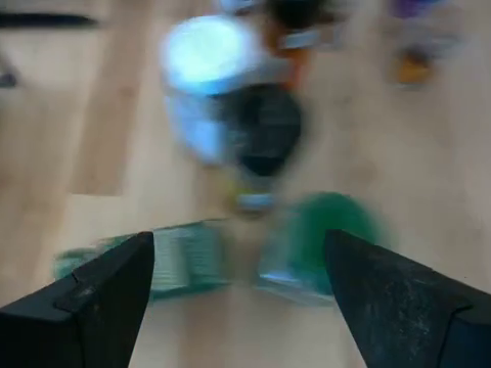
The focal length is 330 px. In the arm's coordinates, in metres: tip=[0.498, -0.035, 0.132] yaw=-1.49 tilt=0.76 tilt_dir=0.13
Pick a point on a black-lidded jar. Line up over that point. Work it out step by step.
Black-lidded jar: pixel (269, 129)
Spot straight below the gripper: (230, 289)
Offset right in the image ≈ 0.019 m
Offset up in the image ≈ 0.064 m
Image right, in the arm's axes = (cos(yaw), sin(yaw)) = (cos(-1.49), sin(-1.49)) = (0.081, -0.997)
Image up, in the arm's axes = (-sin(yaw), cos(yaw)) = (0.997, 0.081)
Move = offset right × image right + offset up × image up = 0.019 × (0.081, -0.997) + 0.064 × (0.997, 0.081) = (0.065, -0.014) m
Target = tip + move = (0.498, -0.035) + (0.065, -0.014) = (0.563, -0.049) m
Distance to move = √(0.065² + (-0.014)²) = 0.066 m
Lined up before moving (within 0.02 m)? 0.066 ≥ 0.02, so no
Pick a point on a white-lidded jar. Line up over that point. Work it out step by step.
White-lidded jar: pixel (208, 61)
Spot straight below the gripper: (230, 289)
Offset right in the image ≈ -0.010 m
Offset up in the image ≈ 0.100 m
Image right, in the arm's axes = (cos(yaw), sin(yaw)) = (cos(-1.49), sin(-1.49)) = (0.081, -0.997)
Image up, in the arm's axes = (-sin(yaw), cos(yaw)) = (0.997, 0.081)
Move = offset right × image right + offset up × image up = -0.010 × (0.081, -0.997) + 0.100 × (0.997, 0.081) = (0.099, 0.018) m
Target = tip + move = (0.498, -0.035) + (0.099, 0.018) = (0.597, -0.017) m
Distance to move = √(0.099² + 0.018²) = 0.101 m
Lined up before moving (within 0.02 m)? 0.101 ≥ 0.02, so no
